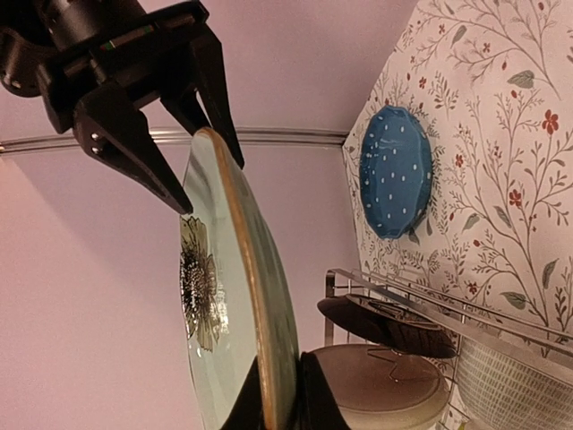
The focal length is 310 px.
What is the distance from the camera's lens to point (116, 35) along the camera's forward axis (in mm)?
118

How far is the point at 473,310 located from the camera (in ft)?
0.879

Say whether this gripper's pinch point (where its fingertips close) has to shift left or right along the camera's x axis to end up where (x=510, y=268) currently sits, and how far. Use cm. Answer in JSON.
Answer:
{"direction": "right", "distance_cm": 20.6}

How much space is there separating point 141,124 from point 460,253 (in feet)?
1.056

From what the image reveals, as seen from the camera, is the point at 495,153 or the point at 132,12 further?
the point at 495,153

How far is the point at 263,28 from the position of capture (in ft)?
1.414

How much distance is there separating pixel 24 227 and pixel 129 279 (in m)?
0.310

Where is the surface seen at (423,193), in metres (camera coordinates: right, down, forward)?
(0.169, -0.021, 0.343)

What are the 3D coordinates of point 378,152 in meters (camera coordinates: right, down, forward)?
(0.155, -0.095, 0.479)

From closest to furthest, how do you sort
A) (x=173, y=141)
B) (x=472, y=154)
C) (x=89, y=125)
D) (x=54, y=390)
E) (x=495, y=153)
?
1. (x=89, y=125)
2. (x=495, y=153)
3. (x=472, y=154)
4. (x=54, y=390)
5. (x=173, y=141)

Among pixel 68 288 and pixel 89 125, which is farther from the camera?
pixel 68 288

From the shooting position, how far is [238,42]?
0.456 metres

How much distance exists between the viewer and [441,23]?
0.290m

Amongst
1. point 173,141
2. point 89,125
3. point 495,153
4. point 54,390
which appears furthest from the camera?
point 173,141

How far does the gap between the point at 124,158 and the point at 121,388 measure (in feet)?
1.680

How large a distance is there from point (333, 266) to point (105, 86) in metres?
0.553

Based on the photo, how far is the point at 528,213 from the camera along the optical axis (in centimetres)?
20.3

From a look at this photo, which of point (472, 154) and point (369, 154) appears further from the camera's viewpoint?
point (369, 154)

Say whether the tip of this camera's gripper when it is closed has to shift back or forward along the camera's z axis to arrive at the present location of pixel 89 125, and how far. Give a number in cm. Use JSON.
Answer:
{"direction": "forward", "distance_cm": 2.7}

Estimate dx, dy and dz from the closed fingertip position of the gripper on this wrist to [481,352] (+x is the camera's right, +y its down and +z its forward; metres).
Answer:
(0.109, 0.027, 0.039)

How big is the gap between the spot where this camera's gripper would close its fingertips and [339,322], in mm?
175

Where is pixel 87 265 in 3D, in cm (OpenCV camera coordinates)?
(-40.0, 11.1, 52.9)

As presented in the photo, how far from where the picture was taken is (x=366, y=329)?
239mm

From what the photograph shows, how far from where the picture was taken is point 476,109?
0.260m

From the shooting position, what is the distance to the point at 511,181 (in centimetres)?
22.2

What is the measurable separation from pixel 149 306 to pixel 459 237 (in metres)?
0.522

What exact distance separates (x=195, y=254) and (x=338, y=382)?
0.187 metres
